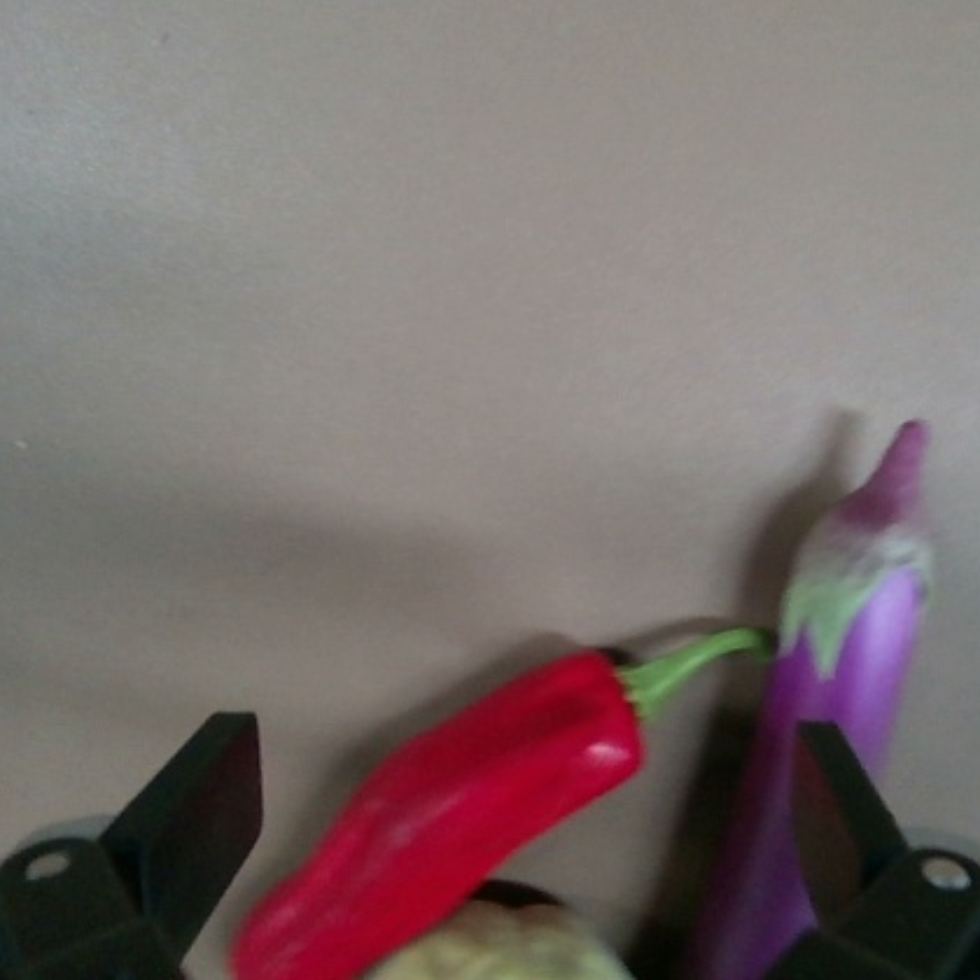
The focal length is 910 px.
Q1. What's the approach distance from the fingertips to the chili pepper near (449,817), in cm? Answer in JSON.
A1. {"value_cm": 5.6}

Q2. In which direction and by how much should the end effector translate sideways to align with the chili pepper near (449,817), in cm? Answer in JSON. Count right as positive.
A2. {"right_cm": -2.3}

